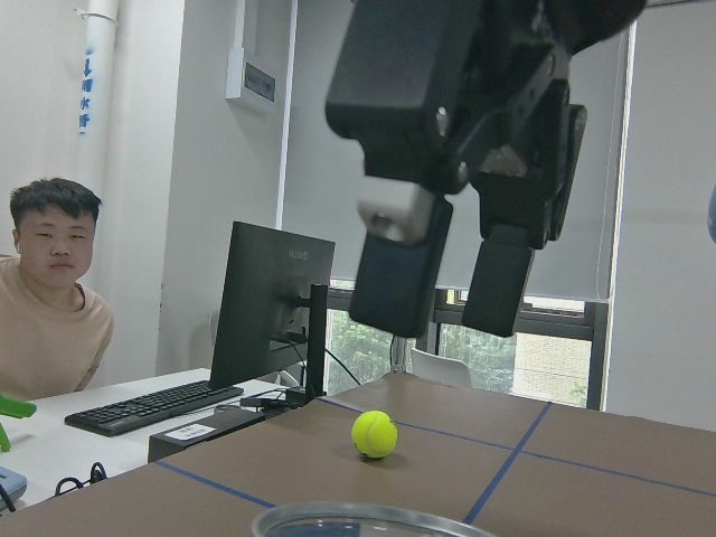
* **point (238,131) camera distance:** 255 centimeters.
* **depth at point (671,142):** 214 centimeters.
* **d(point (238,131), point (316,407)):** 188 centimeters.
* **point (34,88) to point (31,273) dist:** 153 centimeters.
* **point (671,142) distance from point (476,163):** 242 centimeters.
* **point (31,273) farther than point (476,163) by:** 106 centimeters.
